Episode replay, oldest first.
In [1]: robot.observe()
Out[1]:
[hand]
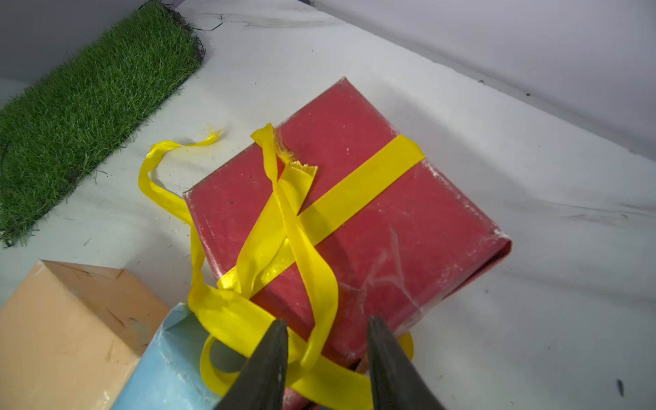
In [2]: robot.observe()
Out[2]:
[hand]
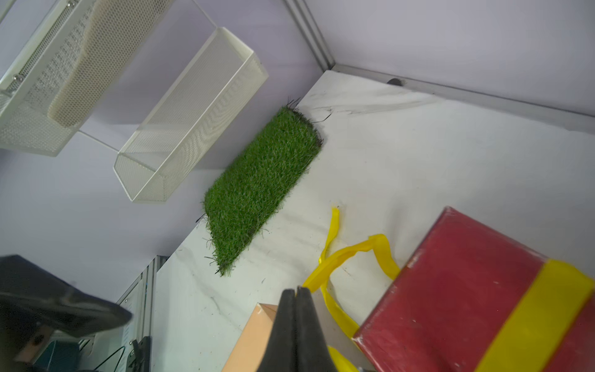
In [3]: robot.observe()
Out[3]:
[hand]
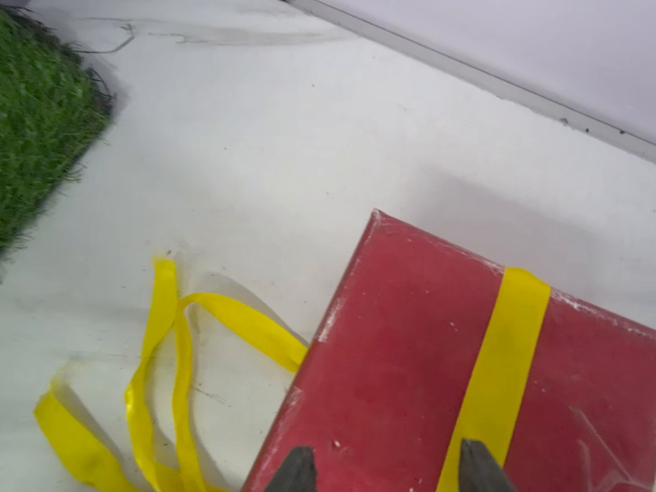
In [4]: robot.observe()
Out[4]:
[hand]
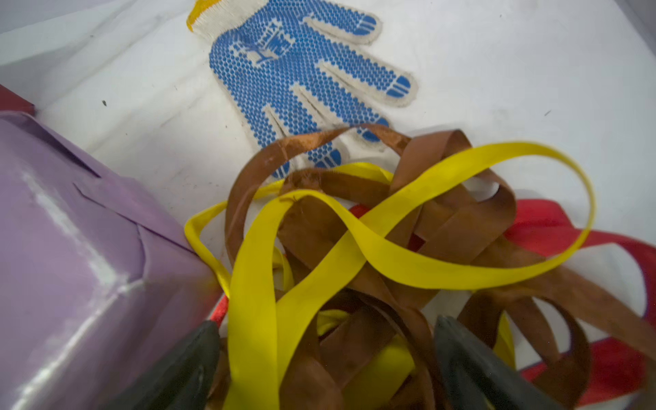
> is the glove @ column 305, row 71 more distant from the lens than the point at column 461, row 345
yes
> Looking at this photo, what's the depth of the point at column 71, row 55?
25.7 cm
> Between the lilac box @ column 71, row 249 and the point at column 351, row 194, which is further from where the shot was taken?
the point at column 351, row 194
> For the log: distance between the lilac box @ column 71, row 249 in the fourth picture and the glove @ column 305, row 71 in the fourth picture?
17.4 cm
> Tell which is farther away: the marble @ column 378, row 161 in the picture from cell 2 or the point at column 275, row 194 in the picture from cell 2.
the point at column 275, row 194 in the picture from cell 2
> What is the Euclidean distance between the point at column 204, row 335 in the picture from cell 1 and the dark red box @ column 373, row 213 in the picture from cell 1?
11.0 cm
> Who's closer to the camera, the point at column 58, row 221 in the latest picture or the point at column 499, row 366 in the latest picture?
the point at column 499, row 366 in the latest picture
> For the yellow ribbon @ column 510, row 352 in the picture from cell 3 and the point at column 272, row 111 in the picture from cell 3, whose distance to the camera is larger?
the point at column 272, row 111 in the picture from cell 3
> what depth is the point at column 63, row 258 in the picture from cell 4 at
8.2 cm
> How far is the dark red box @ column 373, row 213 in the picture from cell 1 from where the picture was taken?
11.9 cm
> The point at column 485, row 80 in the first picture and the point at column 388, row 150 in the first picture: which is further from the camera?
the point at column 485, row 80 in the first picture
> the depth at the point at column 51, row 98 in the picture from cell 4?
23.9 cm
